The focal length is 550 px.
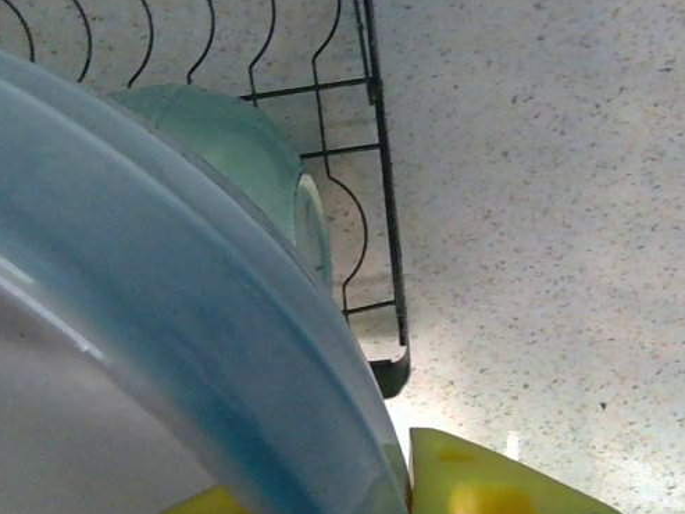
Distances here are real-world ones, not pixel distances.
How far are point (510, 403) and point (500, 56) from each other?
8.32 inches

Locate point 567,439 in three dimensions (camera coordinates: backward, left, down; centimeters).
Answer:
(-33.7, -14.4, 11.7)

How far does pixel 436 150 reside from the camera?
320 millimetres

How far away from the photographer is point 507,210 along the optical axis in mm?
320

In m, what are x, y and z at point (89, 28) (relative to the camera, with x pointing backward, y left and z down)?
(-0.334, 0.152, -0.137)

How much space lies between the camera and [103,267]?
0.160 ft

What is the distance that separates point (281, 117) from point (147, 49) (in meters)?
0.090

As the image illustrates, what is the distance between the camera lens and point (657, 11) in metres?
0.293

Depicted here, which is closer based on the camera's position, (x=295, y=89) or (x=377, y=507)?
(x=377, y=507)

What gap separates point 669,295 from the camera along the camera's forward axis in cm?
31.6

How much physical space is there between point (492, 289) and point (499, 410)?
7.9 centimetres

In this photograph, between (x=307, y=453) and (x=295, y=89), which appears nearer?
(x=307, y=453)

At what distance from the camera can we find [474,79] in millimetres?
311

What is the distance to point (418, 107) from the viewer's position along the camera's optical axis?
1.041ft

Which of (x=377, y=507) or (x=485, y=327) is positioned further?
(x=485, y=327)

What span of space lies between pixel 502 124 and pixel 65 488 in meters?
0.276

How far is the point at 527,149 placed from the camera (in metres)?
0.313

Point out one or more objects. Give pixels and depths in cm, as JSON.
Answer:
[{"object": "rack", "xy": [371, 125], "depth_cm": 32.2}]
